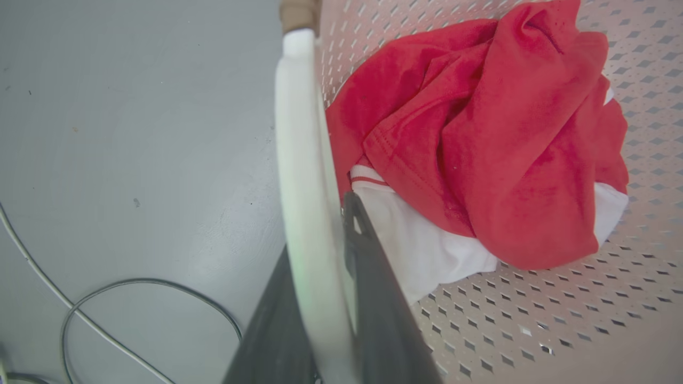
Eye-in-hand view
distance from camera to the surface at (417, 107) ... 18.9 cm
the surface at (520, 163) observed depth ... 17.5 cm
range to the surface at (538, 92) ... 18.0 cm
